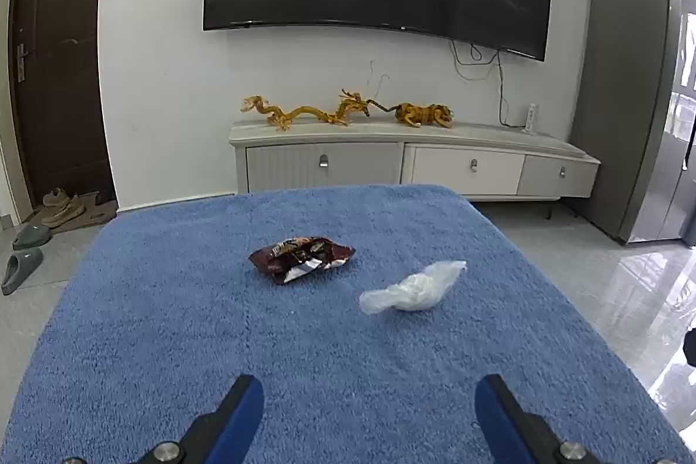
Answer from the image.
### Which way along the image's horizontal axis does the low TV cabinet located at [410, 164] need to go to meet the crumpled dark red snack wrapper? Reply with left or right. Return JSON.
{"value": "left"}

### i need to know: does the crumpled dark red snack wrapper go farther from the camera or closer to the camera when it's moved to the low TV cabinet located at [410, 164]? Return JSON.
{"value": "farther"}

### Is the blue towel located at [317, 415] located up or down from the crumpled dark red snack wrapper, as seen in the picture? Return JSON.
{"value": "down"}

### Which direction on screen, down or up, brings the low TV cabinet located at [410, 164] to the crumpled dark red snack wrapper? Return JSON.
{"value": "down"}

